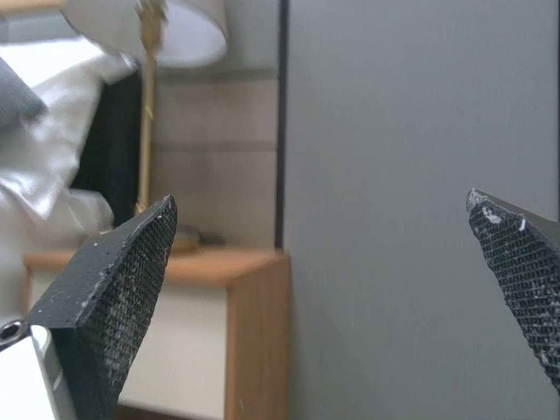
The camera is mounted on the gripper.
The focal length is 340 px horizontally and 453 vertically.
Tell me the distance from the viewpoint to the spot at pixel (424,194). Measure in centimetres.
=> It's roughly 56.3cm from the lens.
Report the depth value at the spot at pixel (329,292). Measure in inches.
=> Looks like 25.4in.
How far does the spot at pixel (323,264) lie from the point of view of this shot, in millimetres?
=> Looks like 641mm.
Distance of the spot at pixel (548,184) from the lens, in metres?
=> About 0.503m.
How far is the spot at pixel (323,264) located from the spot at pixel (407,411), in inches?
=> It's about 10.0in.
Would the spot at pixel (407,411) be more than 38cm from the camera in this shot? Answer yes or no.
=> yes
